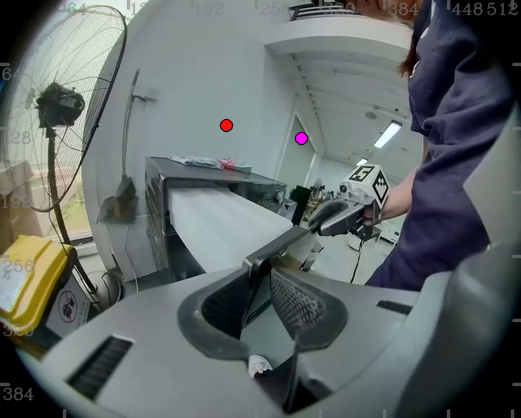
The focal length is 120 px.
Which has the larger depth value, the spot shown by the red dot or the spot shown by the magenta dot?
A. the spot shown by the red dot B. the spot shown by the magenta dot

B. the spot shown by the magenta dot

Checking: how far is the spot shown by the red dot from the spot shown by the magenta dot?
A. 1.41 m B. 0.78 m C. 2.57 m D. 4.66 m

C. 2.57 m

